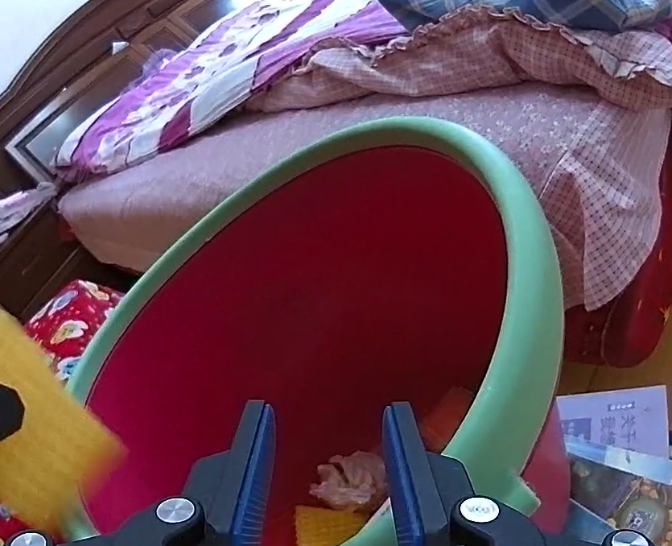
Depth estimate for the spot at x=429, y=275, please. A rough figure will do.
about 29 cm
Of the spot at x=517, y=53 and the spot at x=499, y=381, is the latter farther from the camera? Answer yes or no.
no
From the camera, how far is the spot at x=627, y=96? A rough figure will do.
about 37 cm
What's farther from the viewpoint: the spot at x=285, y=29 or the spot at x=26, y=425?
the spot at x=285, y=29
From this vantage point, how far off is the spot at x=654, y=237? A rough figure will do.
about 39 cm
